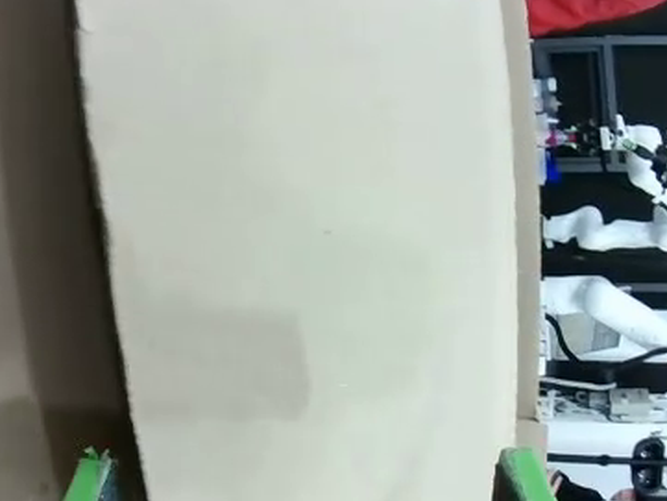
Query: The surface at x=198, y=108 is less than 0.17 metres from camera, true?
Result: Yes.
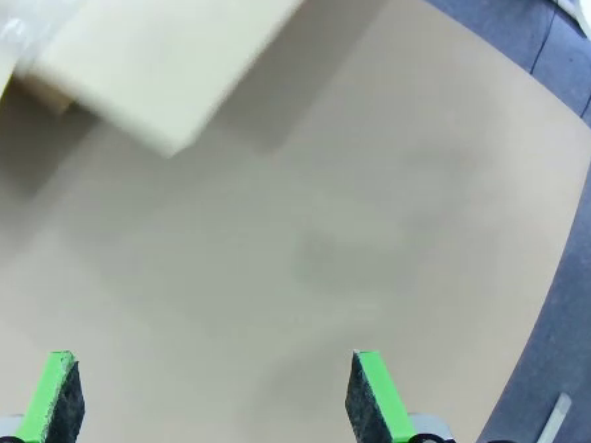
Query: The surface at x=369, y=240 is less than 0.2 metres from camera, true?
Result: No.
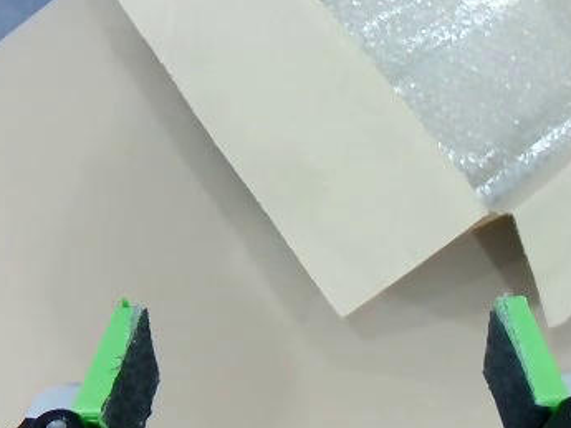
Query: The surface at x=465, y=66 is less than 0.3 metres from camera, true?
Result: No.
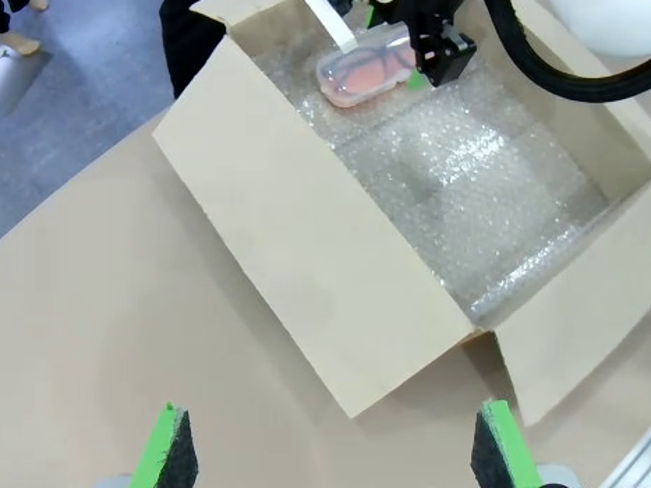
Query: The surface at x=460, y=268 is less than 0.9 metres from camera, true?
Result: Yes.
